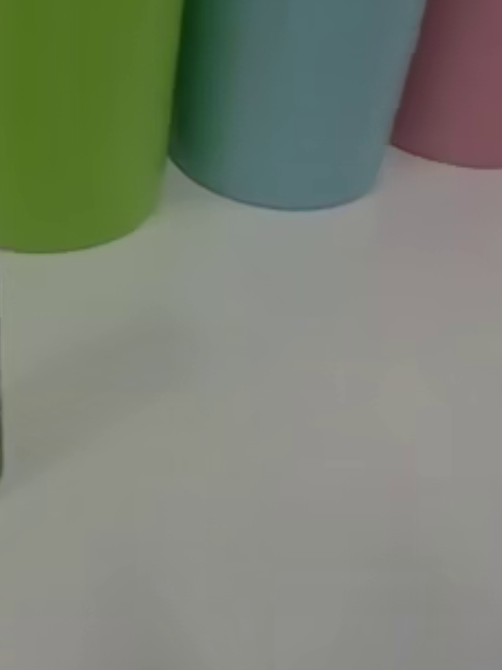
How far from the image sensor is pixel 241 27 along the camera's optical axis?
477 mm

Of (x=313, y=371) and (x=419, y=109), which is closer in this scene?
(x=313, y=371)

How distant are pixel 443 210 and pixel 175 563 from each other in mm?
335

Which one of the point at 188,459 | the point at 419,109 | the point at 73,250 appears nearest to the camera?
the point at 188,459

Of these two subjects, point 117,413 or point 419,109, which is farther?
point 419,109

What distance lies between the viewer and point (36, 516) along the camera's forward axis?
0.349m

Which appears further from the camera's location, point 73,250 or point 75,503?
point 73,250

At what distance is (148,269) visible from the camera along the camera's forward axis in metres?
0.488

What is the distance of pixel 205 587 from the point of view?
0.332m

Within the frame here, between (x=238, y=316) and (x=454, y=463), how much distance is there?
0.443 ft

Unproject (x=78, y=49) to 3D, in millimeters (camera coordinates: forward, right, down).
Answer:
(407, -85, -139)

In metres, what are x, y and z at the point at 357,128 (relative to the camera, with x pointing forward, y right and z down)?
(0.525, 0.066, -0.127)

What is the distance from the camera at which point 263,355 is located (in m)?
0.441

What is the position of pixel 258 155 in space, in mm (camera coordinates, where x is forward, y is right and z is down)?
(526, 5, -111)

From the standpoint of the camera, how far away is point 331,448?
0.395 meters

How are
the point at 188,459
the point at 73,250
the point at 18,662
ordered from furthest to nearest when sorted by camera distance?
the point at 73,250, the point at 188,459, the point at 18,662

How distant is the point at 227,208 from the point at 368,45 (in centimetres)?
13.5

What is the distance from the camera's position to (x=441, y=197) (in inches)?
23.39

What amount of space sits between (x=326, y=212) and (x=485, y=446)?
0.207m

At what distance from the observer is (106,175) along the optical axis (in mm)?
465

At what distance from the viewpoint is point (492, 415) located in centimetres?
42.3

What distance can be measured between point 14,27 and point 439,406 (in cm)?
27.2
